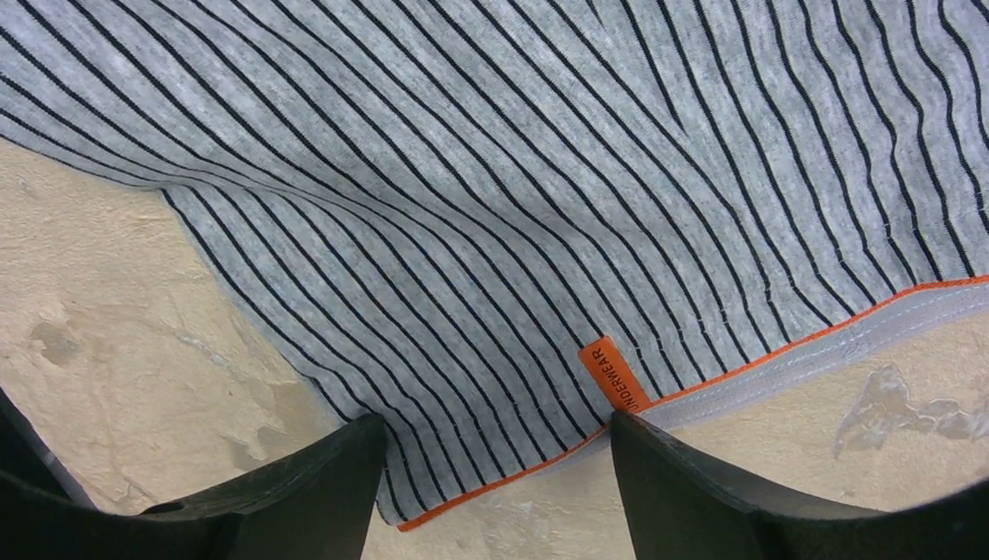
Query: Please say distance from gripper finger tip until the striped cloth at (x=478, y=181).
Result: around 2.6 in
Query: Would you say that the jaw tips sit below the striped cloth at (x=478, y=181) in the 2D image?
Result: yes
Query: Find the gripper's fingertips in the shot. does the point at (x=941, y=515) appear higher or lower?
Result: lower
